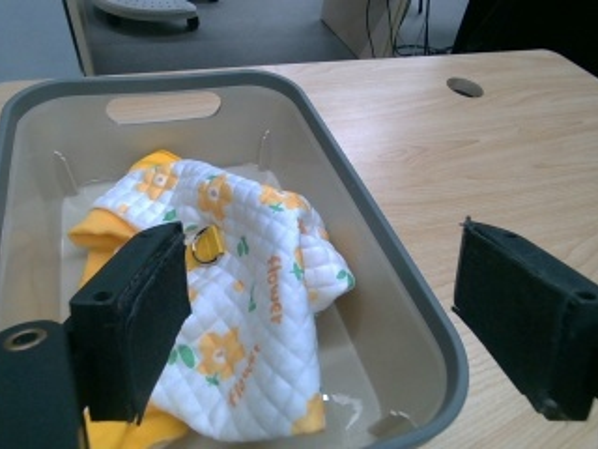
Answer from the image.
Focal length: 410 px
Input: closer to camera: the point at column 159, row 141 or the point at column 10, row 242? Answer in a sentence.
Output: Of the point at column 159, row 141 and the point at column 10, row 242, nearest the camera position is the point at column 10, row 242.
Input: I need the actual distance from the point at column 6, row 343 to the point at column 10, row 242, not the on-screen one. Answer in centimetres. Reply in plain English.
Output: Straight-line distance, the point at column 6, row 343 to the point at column 10, row 242: 16.7 centimetres.
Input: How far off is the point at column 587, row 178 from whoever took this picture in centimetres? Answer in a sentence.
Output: The camera sees the point at column 587, row 178 at a depth of 44.1 centimetres.
